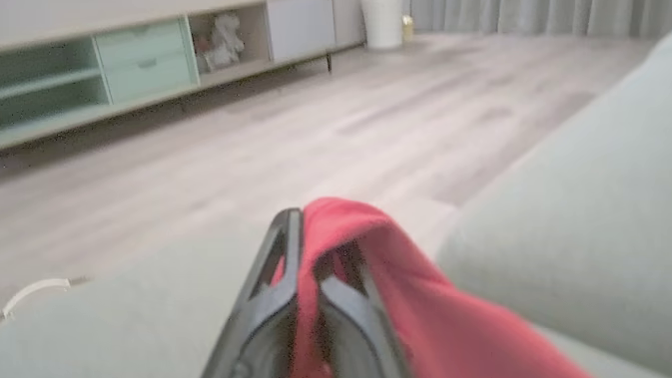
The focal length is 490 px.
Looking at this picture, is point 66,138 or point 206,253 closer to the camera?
point 206,253

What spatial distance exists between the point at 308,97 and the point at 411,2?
2.021 metres

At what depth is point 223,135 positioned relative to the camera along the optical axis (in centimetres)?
207.1

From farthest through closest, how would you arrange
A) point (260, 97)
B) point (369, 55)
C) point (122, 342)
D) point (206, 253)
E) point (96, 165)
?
point (369, 55), point (260, 97), point (96, 165), point (206, 253), point (122, 342)

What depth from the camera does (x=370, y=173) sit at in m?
1.585

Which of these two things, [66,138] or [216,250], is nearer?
[216,250]

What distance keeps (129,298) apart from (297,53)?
2423 millimetres

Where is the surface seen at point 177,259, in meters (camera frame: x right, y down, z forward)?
(-0.172, 0.077, 0.524)

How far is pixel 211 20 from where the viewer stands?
2.587m

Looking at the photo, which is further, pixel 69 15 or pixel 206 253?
pixel 69 15

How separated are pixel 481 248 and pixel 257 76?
2705 mm

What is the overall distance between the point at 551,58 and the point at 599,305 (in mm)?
2670

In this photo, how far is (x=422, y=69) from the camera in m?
2.882

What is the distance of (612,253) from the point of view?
1.654 feet

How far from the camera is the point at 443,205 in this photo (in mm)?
1340

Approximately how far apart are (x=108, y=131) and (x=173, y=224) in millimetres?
1147

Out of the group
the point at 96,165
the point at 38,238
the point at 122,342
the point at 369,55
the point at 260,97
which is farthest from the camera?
the point at 369,55

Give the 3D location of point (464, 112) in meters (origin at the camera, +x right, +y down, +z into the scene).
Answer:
(0.530, -0.318, 2.069)

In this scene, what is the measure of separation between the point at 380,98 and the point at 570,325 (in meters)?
1.982

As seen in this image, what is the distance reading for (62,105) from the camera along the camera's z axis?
1.973 m

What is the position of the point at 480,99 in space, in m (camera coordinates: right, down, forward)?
(0.636, -0.397, 2.210)

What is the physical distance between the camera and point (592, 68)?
2.531 meters

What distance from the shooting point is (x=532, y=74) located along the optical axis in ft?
8.284
